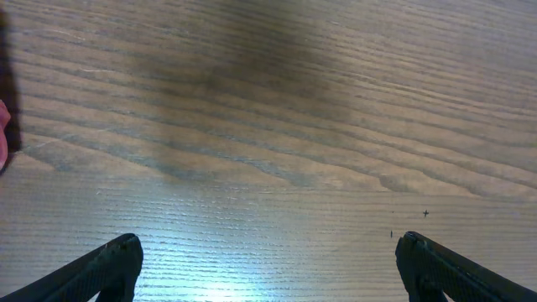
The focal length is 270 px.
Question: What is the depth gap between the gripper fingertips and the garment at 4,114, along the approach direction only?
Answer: Roughly 8.5 cm ahead of the tips.

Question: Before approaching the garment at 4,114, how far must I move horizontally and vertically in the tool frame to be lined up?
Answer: Move the gripper 16.0 cm left and 2.0 cm up.

